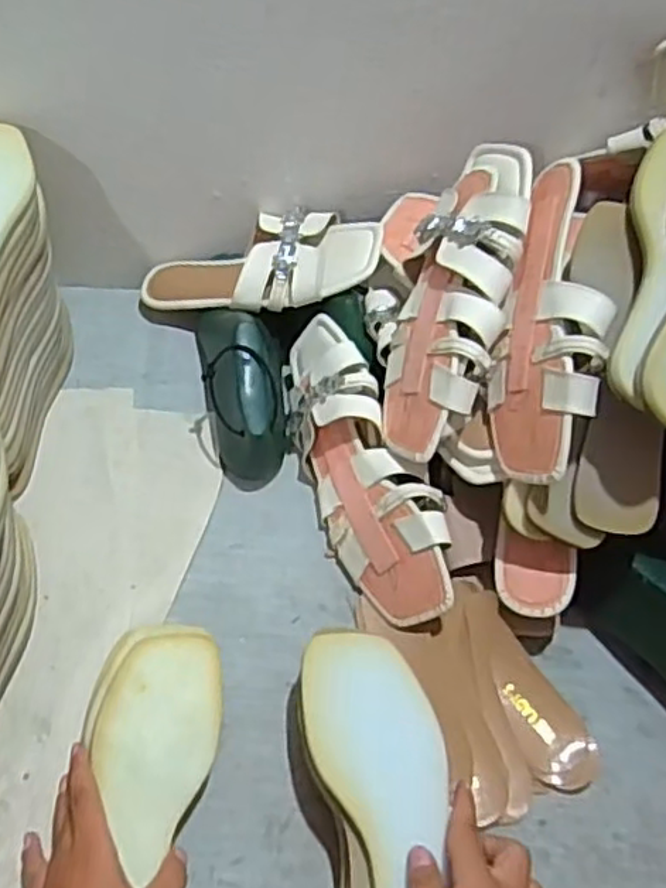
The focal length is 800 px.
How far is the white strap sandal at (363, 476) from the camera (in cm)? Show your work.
Endpoints: (292, 345), (442, 616)
True size ≈ 26.3 cm
Size in pixels = √((442 − 292)² + (616 − 345)²) = 310 px
Distance = focal length × true size ÷ size in pixels = 800 × 26.3 ÷ 310 = 67.9 cm
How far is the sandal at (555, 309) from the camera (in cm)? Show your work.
Endpoints: (580, 163), (511, 482)
True size ≈ 24.1 cm
Size in pixels = √((580 − 511)² + (482 − 163)²) = 326 px
Distance = focal length × true size ÷ size in pixels = 800 × 24.1 ÷ 326 = 59.1 cm
